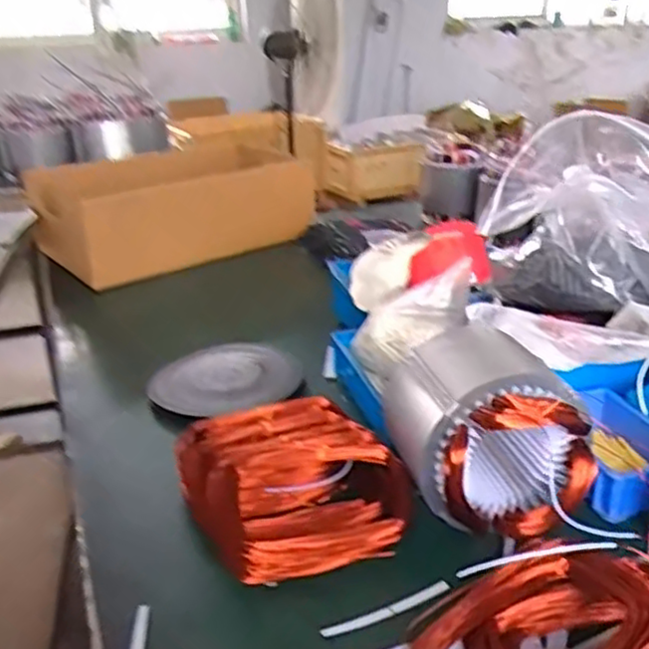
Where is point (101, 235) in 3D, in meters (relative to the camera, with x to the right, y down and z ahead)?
(-0.378, -0.151, 1.171)

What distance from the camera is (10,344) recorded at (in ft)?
7.59

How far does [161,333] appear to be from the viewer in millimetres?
1406

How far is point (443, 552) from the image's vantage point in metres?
0.59

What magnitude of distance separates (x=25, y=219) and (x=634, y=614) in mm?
1261

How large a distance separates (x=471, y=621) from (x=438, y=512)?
3.96 inches

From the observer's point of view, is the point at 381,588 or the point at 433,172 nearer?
the point at 381,588

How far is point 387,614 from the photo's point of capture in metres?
0.54

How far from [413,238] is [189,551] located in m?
0.49

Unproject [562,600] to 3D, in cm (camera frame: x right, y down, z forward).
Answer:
(18.1, 21.0, 52.6)

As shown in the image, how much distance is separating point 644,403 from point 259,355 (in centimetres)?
47.8

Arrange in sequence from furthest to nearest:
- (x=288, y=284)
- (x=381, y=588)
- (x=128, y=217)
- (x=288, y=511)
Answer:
(x=288, y=284), (x=128, y=217), (x=288, y=511), (x=381, y=588)

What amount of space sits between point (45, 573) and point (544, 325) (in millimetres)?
1281

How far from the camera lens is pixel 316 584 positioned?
1.910 ft

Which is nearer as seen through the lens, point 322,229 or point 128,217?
point 128,217

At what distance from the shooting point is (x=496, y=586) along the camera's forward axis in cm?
51.6

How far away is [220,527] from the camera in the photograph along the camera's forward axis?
599mm

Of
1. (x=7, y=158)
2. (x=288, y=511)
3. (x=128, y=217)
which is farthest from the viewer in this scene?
(x=7, y=158)

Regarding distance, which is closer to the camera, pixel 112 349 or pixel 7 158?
pixel 112 349

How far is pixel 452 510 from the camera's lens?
1.880 feet

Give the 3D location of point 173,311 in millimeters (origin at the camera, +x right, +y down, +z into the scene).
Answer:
(-304, -27, 1394)

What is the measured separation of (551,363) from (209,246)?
802 millimetres

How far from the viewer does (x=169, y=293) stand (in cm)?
136.7
